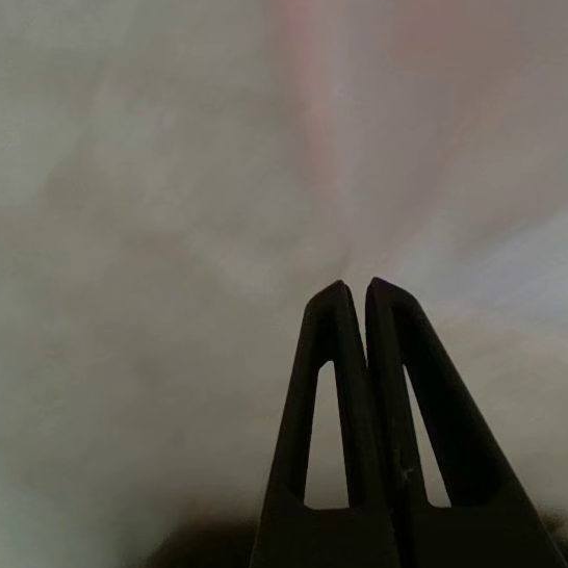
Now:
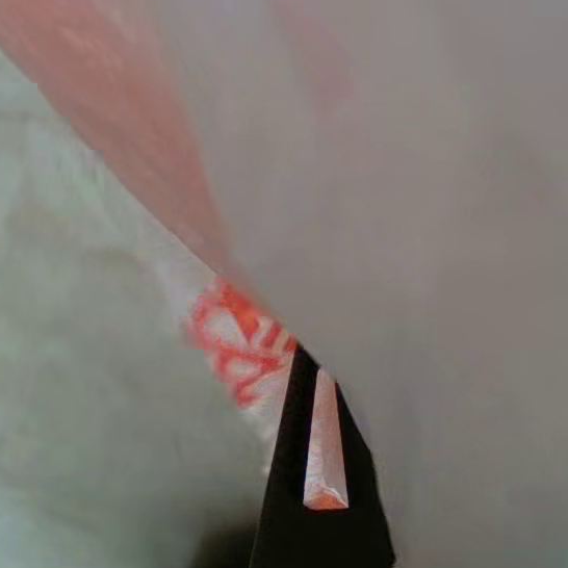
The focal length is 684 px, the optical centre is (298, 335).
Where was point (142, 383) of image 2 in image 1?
[155, 369]
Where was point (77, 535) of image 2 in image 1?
[45, 501]
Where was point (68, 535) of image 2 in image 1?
[34, 500]
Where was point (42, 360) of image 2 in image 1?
[50, 330]
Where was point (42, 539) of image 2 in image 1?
[5, 500]
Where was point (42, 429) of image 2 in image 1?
[33, 397]
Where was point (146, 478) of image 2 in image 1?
[134, 460]
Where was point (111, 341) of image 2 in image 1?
[134, 323]
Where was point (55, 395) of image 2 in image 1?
[56, 367]
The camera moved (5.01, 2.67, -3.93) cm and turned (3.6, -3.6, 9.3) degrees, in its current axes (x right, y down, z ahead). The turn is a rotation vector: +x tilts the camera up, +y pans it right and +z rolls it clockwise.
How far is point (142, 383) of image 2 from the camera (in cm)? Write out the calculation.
In image 1: (155, 369)
Lens distortion: small
Corrected for the turn = (155, 369) rotated by (-3.6, 3.6, -9.3) degrees = (209, 431)
Parallax in x = 209 − 142 = 67 px
Pixels from centre = 209 − 298 = -89 px
Depth = (focal length × move right − pixels from centre × move ahead) ÷ parallax = (684 × 5.01 − (-89) × (-3.93)) ÷ 67 = (3426.84 − 349.77) ÷ 67 = 3077.07 ÷ 67 = 45.9 cm
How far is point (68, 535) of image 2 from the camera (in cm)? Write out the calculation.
In image 1: (34, 500)
Lens distortion: small
Corrected for the turn = (34, 500) rotated by (-3.6, 3.6, -9.3) degrees = (111, 579)
Parallax in y = 579 − 535 = 44 px
Pixels from centre = 579 − 335 = 244 px
Depth = (focal length × move down − pixels from centre × move ahead) ÷ parallax = (684 × 2.67 − 244 × (-3.93)) ÷ 44 = (1826.28 − (-958.92)) ÷ 44 = 2785.2 ÷ 44 = 63.3 cm
